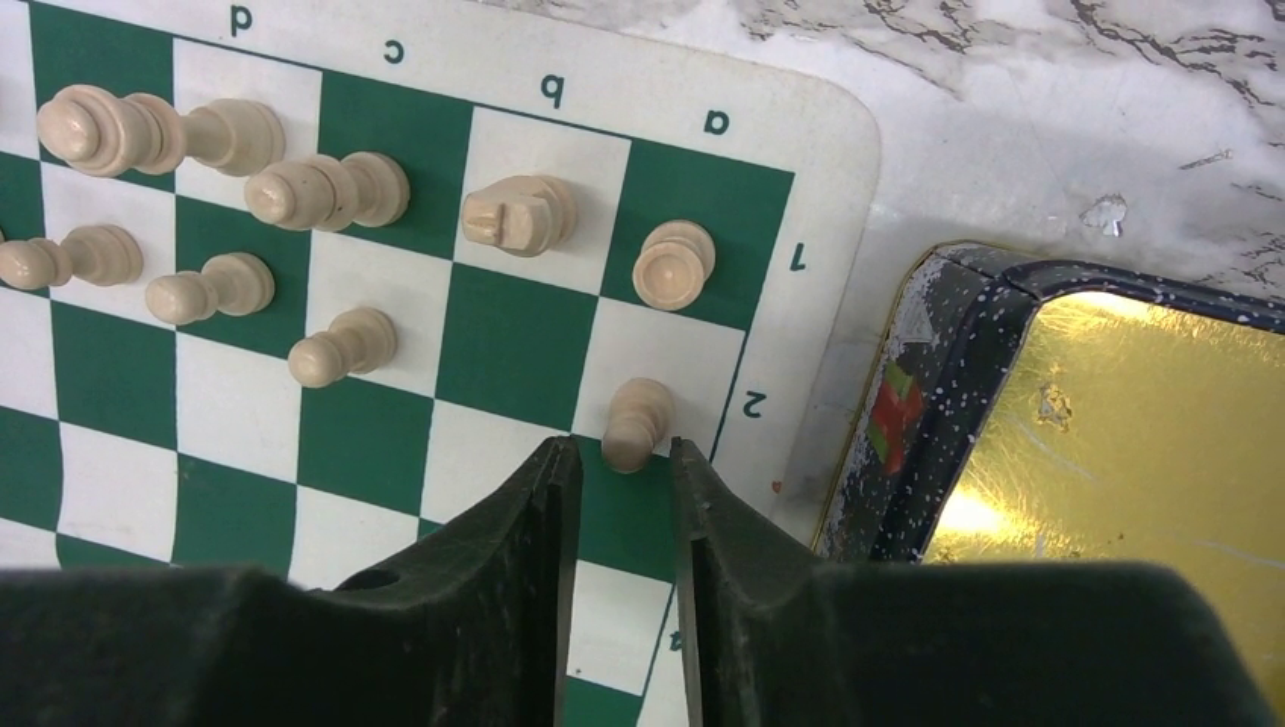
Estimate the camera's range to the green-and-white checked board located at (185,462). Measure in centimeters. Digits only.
18.9
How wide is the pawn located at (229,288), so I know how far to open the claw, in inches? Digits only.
0.5
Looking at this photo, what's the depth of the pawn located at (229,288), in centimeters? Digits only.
15.7
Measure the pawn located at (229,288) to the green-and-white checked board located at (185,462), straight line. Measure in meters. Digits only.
0.066
